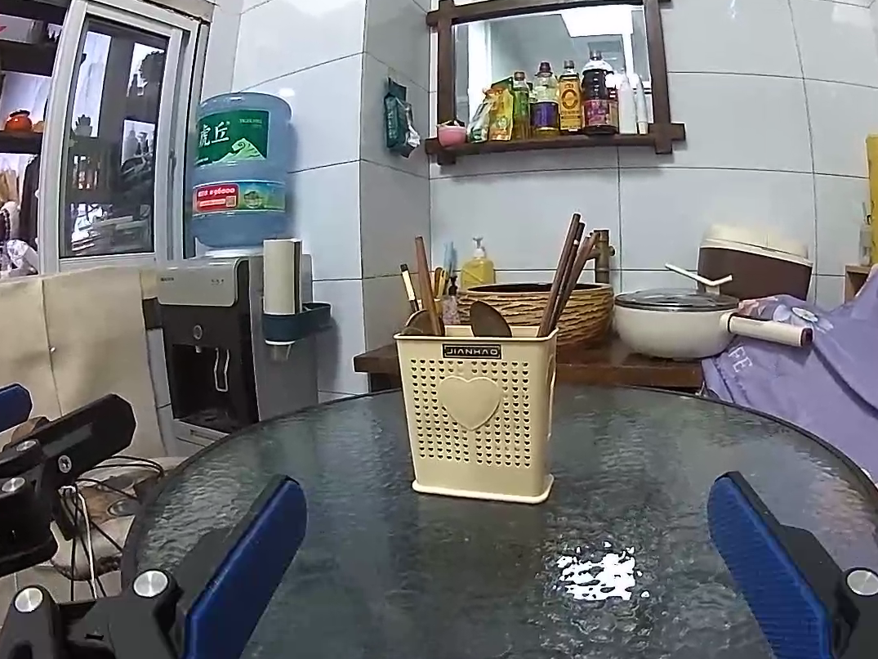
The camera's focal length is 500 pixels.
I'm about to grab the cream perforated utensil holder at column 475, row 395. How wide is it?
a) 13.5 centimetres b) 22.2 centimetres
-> a
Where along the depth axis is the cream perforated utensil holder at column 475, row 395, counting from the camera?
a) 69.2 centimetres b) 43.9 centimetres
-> b
